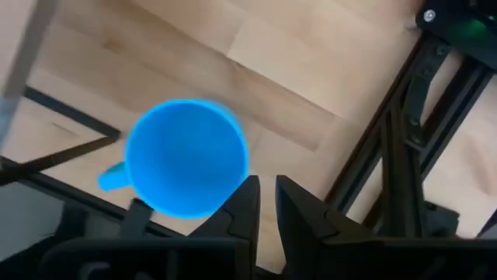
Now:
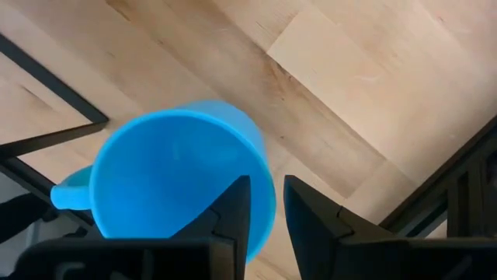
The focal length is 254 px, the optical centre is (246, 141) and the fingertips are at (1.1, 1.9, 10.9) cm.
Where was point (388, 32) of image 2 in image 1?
[311, 22]
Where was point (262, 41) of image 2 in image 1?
[222, 49]
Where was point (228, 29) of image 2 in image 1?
[195, 46]
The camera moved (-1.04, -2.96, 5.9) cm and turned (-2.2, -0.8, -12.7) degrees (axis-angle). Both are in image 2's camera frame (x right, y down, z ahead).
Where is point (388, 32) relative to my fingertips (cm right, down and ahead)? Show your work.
Match in image 1: (311, 22)
Lens distortion: small
With the camera's turn undone = (311, 22) rotated by (2.2, 0.8, 12.7) degrees = (342, 28)
Parallax in x = 342 - 388 = -46 px
Pixels from centre = 342 - 246 = 96 px
Depth = (focal length * move right - pixels from centre * move ahead) / parallax = (254 * (-1.04) - 96 * 5.9) / (-46) = (-264.16 - 566.4) / (-46) = -830.56 / (-46) = 18.1 cm
Right of the camera: about 10.3 cm
Down from the camera: about -7.8 cm
From the fingertips = (right, down, depth) - fingertips = (10.3, -7.8, 18.1) - (1.1, 1.9, 10.9) = (9.2, -9.7, 7.2) cm
Is that point where the fingertips would close? no
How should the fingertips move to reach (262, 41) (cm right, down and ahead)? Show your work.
Match in image 1: (222, 49)
Lens distortion: small, but the parallax is too slight for a reliable depth
Depth: about 18.1 cm
Right of the camera = (x - centre x) * depth / focal length = (262 - 246) * 18.1 / 254 = 1.1 cm
Down from the camera = (y - centre y) * depth / focal length = (41 - 141) * 18.1 / 254 = -7.1 cm
From the fingertips = (right, down, depth) - fingertips = (1.1, -7.1, 18.1) - (1.1, 1.9, 10.9) = (0.0, -9.0, 7.2) cm
Is that point where the fingertips would close? no
